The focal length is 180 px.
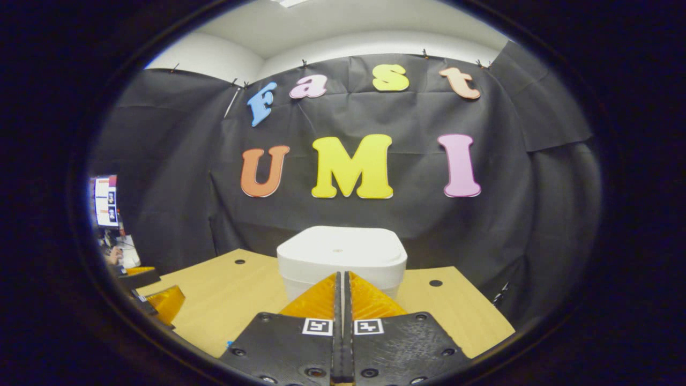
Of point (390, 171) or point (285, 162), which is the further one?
point (285, 162)

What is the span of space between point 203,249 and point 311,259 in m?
1.053

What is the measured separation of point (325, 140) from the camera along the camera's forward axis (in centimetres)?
74.9

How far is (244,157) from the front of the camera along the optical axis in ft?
2.739

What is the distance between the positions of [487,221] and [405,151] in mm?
515

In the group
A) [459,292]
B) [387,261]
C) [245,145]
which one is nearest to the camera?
[387,261]

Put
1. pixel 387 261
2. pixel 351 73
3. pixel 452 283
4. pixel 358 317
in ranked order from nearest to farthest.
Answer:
pixel 358 317 → pixel 387 261 → pixel 452 283 → pixel 351 73

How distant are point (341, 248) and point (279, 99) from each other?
1026 millimetres

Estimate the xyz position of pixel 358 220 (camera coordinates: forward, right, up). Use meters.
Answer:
(0.714, 0.055, -0.109)

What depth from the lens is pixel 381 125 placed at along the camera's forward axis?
2.272ft

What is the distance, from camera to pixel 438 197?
0.614 meters

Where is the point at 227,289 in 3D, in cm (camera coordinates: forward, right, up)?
(42.3, -43.0, -38.0)

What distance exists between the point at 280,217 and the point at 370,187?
0.458m

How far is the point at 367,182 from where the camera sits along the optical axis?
704 mm

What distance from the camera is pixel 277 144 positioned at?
80.6 cm

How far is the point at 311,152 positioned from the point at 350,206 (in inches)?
13.33

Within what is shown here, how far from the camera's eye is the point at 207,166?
809mm

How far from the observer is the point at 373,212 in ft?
2.298

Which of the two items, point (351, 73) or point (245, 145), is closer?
point (351, 73)

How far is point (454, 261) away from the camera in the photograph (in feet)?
2.006

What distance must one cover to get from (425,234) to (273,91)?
1.255 m

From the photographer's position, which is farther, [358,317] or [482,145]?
[482,145]

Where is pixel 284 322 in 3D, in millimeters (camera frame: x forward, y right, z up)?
(61, -31, -72)
